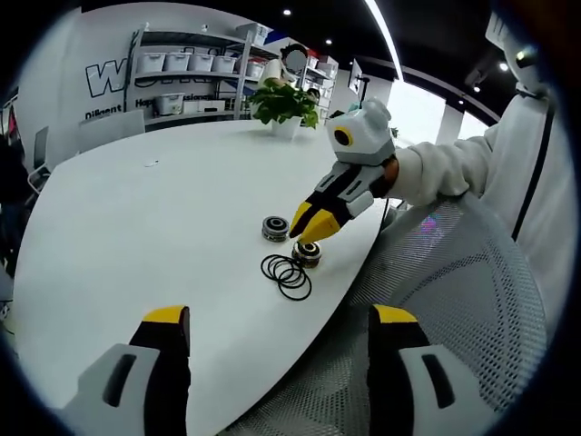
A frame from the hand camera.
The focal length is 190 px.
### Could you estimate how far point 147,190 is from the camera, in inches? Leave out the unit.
13.6

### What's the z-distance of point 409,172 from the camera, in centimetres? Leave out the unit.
23.2

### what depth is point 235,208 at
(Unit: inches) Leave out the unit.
13.7

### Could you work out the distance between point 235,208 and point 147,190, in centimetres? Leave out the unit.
22.2

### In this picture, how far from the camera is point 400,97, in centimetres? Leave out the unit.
376.3

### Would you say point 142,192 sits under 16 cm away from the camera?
no

